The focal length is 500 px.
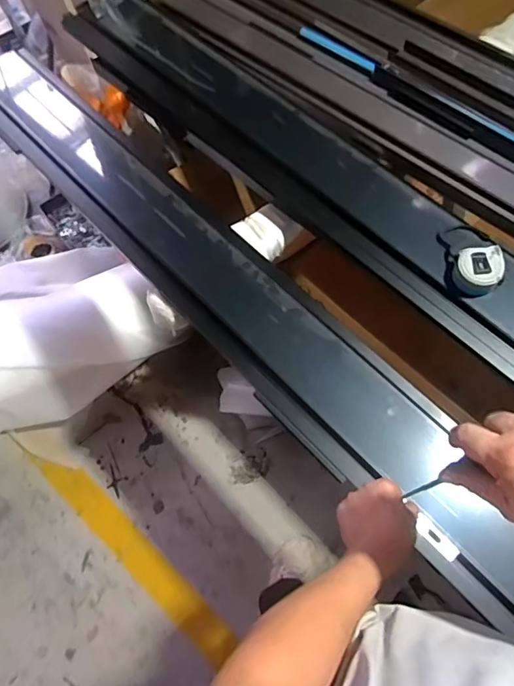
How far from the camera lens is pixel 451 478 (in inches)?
16.95

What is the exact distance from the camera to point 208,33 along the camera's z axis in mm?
1049

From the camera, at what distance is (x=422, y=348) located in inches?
57.89

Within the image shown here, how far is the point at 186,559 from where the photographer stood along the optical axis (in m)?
1.504

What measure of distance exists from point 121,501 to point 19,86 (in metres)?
1.459

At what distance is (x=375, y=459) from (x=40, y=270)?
1.625 m

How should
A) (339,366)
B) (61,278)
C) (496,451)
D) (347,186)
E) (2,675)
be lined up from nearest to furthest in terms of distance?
(496,451) < (339,366) < (347,186) < (2,675) < (61,278)

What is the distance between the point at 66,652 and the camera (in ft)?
4.702

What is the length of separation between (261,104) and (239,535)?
1.184m

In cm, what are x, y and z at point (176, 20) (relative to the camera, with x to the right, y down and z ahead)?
(-16.9, -67.4, 105.5)

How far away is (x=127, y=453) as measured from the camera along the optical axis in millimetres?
1648

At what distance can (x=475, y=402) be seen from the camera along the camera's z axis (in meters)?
1.413

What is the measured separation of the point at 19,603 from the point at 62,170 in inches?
49.61

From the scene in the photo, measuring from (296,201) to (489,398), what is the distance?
86.7 centimetres

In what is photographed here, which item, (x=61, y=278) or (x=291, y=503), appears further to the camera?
(x=61, y=278)

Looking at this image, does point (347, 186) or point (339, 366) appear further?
point (347, 186)

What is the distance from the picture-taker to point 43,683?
1418 mm

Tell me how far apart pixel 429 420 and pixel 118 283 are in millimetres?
1114

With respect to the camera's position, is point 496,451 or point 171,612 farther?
point 171,612

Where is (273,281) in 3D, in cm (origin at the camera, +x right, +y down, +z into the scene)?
(2.7, -10.1, 83.5)

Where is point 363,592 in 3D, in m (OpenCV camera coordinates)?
(0.105, 0.247, 0.500)

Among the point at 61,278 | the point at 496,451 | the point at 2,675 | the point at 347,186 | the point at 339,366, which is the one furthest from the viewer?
the point at 61,278

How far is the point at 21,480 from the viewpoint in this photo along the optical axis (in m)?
1.631
